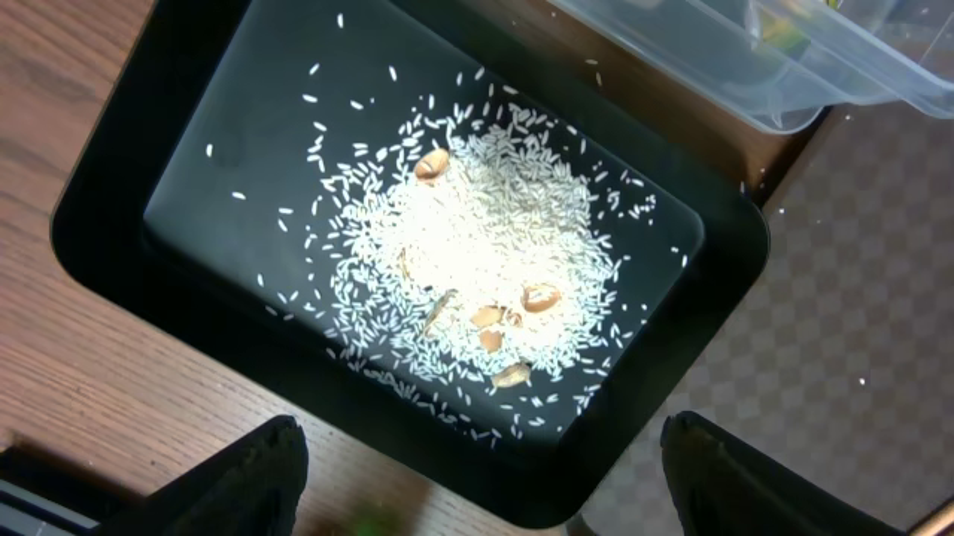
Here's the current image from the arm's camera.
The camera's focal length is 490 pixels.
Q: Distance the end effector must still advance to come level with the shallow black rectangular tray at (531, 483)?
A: Something like 114 mm.
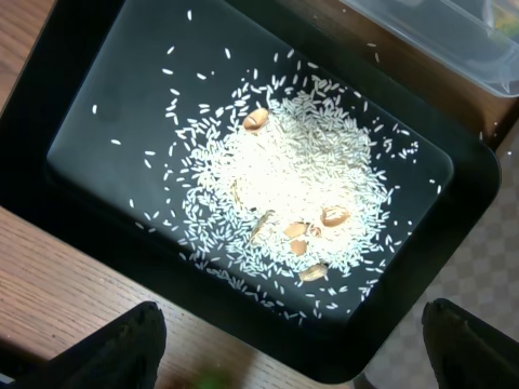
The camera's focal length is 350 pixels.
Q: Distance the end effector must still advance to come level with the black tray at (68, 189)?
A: Something like 150 mm.
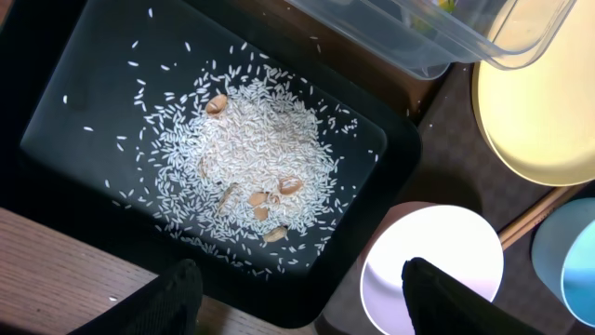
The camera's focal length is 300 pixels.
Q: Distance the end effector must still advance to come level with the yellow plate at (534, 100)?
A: Something like 194 mm.
